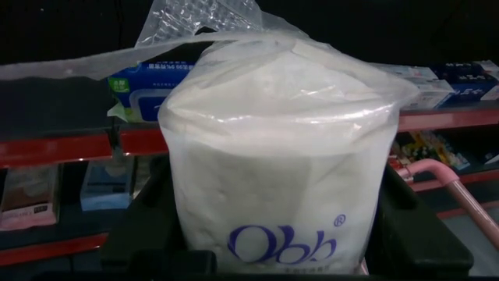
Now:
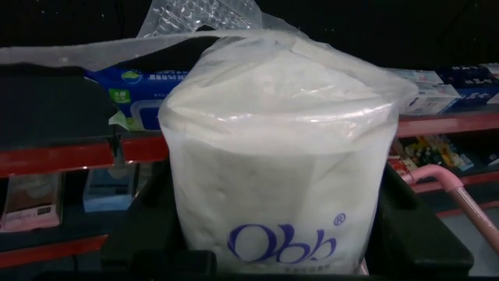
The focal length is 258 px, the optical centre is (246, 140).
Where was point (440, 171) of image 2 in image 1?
[436, 165]
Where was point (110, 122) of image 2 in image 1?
[108, 114]
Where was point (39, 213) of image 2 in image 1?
[35, 211]
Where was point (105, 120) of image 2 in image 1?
[104, 112]
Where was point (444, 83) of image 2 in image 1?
[439, 78]
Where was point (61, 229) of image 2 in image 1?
[57, 228]
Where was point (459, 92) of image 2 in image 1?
[453, 87]
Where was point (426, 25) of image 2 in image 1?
[421, 25]
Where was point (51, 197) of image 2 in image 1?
[47, 196]
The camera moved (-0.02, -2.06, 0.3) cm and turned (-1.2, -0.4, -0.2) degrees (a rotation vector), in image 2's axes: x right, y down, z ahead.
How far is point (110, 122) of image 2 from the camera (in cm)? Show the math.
In image 1: (108, 114)
Lens distortion: small
With the camera's turn undone = (108, 114) rotated by (1.2, 0.4, 0.2) degrees = (110, 108)
Disparity in y = 108 − 122 = -14 px
Pixels from centre = 108 − 140 = -32 px
Depth = (focal length × move down − pixels from centre × move ahead) ÷ disparity = (258 × (-2.06) − (-32) × 0.3) ÷ (-14) = (-531.48 − (-9.6)) ÷ (-14) = -521.88 ÷ (-14) = 37.3 cm
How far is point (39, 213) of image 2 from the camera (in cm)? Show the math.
In image 1: (35, 211)
Lens distortion: small
With the camera's turn undone = (35, 211) rotated by (1.2, 0.4, 0.2) degrees = (39, 204)
Disparity in y = 204 − 213 = -9 px, too small to triangulate
Estimated depth ≈ 63.2 cm
